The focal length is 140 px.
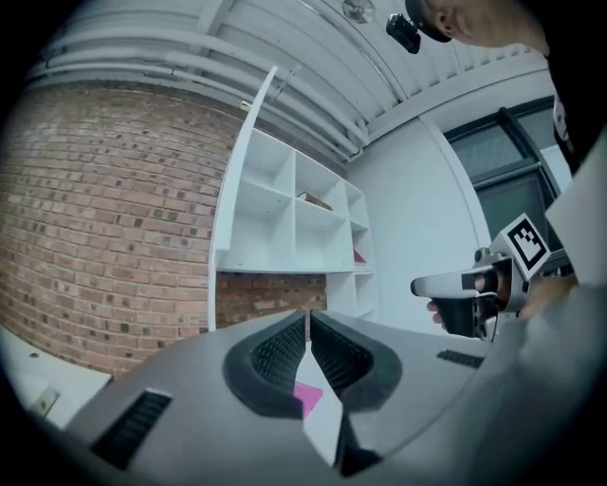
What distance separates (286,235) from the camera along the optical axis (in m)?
0.61

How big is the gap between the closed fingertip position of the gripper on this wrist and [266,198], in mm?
583

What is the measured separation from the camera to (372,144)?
1420mm

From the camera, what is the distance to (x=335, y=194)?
38.24 inches

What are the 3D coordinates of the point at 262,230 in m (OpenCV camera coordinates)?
(-0.236, -0.064, 0.738)

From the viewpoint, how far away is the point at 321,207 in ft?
2.38

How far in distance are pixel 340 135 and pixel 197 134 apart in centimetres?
118.8

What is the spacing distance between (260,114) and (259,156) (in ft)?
2.33

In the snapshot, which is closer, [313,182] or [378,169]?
[313,182]

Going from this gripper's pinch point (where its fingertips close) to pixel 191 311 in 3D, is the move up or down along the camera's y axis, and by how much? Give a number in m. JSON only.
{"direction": "down", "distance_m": 0.262}

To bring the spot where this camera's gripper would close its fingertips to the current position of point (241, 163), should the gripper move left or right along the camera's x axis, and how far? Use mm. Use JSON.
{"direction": "left", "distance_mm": 97}

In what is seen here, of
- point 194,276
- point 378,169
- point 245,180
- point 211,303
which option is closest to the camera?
point 211,303

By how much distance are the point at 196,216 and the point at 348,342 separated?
805mm

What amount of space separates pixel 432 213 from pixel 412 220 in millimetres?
181

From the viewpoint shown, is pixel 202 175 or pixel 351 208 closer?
pixel 202 175

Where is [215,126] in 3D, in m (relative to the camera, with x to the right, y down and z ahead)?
(-0.626, -0.796, 0.726)

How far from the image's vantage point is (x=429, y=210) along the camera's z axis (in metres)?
0.93

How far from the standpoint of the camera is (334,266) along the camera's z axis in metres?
0.89

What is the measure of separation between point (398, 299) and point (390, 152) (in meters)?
1.44

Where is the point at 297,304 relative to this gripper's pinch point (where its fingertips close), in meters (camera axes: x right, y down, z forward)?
(-0.068, 0.338, 0.750)

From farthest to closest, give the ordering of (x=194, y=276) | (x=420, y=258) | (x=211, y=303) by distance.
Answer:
(x=420, y=258), (x=194, y=276), (x=211, y=303)

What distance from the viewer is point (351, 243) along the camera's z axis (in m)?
0.83

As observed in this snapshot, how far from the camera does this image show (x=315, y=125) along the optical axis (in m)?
1.12

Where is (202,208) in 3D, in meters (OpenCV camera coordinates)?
(-0.534, -0.174, 0.629)

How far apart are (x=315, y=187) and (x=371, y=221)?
68.1 cm

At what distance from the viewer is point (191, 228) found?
0.58 metres

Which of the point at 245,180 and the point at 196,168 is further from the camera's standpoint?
the point at 196,168
